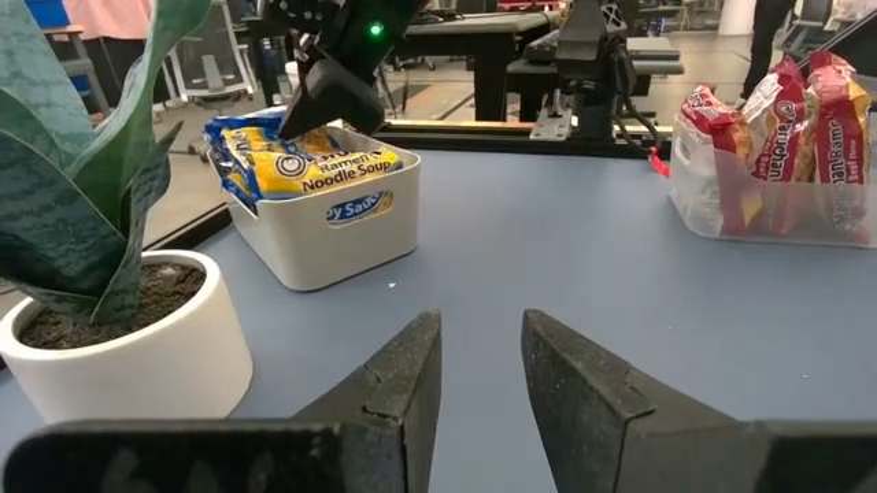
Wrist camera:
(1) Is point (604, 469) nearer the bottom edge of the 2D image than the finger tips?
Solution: Yes.
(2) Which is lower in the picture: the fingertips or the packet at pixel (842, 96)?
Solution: The fingertips are lower in the picture.
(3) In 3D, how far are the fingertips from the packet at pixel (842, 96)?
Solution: It measures 15.2 inches.
